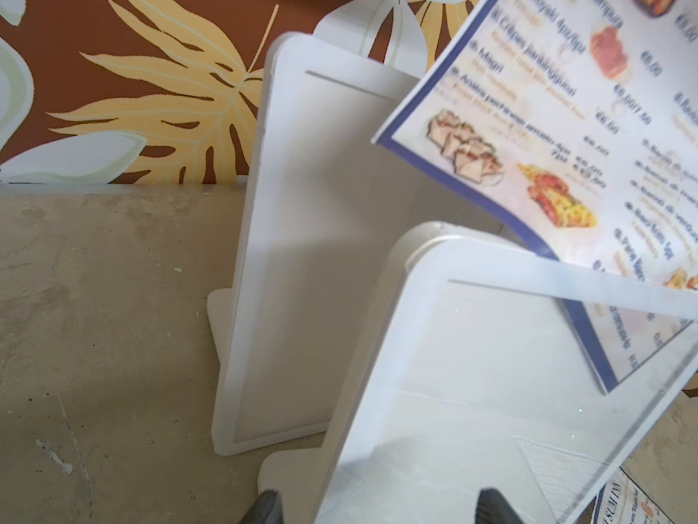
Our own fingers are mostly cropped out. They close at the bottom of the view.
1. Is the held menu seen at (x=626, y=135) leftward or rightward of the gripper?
right
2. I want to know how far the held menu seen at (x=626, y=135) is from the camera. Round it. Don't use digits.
fourteen centimetres
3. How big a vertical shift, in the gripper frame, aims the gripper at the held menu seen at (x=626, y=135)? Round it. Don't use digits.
seven centimetres up
